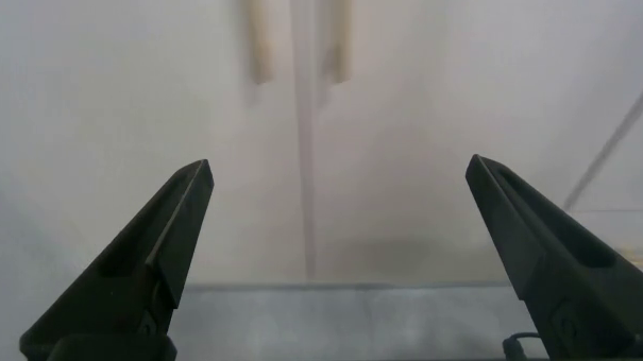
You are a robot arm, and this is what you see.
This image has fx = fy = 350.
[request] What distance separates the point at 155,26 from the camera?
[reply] 32.1 cm
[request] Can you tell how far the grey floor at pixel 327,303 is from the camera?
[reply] 78.2 cm
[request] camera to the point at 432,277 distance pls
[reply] 66.9 cm
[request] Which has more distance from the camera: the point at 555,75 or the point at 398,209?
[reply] the point at 398,209
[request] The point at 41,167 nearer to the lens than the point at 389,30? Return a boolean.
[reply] false
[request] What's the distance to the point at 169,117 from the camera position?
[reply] 39.1 cm
